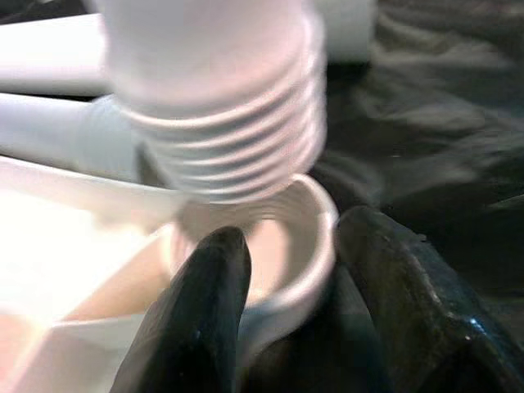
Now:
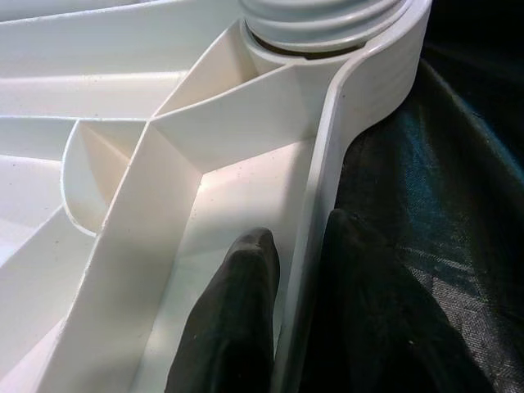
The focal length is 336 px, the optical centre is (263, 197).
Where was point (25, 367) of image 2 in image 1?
out of view
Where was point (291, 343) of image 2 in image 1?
on the gripper
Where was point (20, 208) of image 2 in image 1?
out of view
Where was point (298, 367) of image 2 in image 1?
on the gripper
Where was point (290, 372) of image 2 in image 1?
on the gripper
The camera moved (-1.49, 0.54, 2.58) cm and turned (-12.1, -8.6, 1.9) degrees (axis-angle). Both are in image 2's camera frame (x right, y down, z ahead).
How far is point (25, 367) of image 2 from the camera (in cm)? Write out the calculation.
In image 1: out of view, so can't triangulate
Depth by eye ~ 13.1 cm
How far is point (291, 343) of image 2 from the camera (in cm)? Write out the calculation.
In image 1: it moves with the camera, so can't triangulate
Depth by eye ~ 7.1 cm
